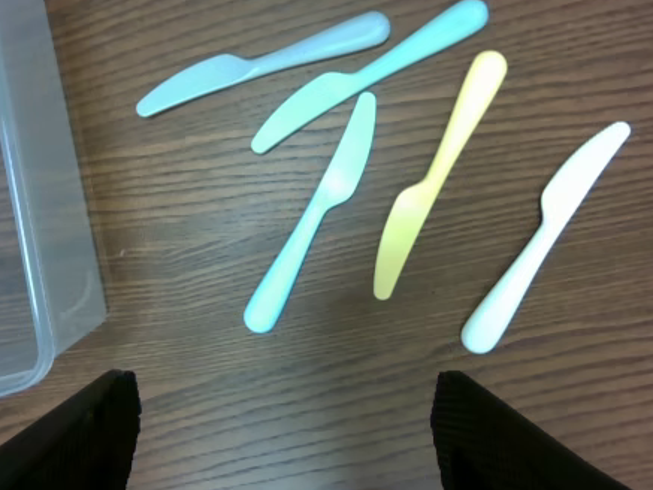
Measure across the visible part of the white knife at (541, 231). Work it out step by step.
True size ≈ 16.7 cm
Edge pixels: (468, 348), (609, 126)
Size in the image = √((609 - 468)² + (348 - 126)²) = 263 px
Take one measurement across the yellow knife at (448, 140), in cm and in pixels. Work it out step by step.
True size ≈ 16.9 cm
Edge pixels: (374, 285), (495, 50)
Size in the image = √((495 - 374)² + (285 - 50)²) = 264 px
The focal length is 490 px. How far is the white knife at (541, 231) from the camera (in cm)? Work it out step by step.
Depth = focal length · true size / size in the image = 490 · 16.7 / 263 = 31.1 cm
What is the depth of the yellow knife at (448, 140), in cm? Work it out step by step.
Depth = focal length · true size / size in the image = 490 · 16.9 / 264 = 31.4 cm
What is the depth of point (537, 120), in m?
0.311
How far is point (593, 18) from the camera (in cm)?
30.7
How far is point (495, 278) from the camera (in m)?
0.315
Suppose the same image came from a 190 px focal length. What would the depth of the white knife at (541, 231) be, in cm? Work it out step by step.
Depth = focal length · true size / size in the image = 190 · 16.7 / 263 = 12.1 cm
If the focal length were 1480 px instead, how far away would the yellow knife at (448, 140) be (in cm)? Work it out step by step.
Depth = focal length · true size / size in the image = 1480 · 16.9 / 264 = 94.7 cm
